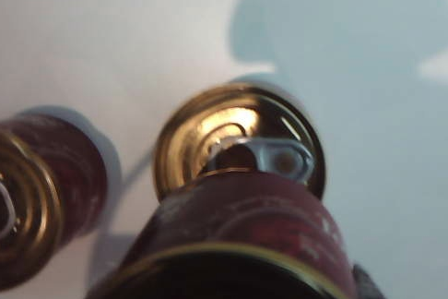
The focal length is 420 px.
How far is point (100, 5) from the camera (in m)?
0.16
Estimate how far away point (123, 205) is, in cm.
17.1
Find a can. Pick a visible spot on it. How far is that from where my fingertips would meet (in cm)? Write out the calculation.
Where the fingertips would meet: at (240, 272), depth ≈ 9.6 cm
Can: at (41, 168), depth ≈ 13.3 cm
Forward = object depth − fingertip depth = 13.3 − 9.6 = 3.7 cm
Right of the fingertips ≈ -6.6 cm
Down from the fingertips ≈ -1.9 cm
Straight-line distance = √(forward² + right² + down²) = √(3.7² + (-6.6)² + (-1.9)²) = 7.8 cm
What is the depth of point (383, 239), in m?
0.17
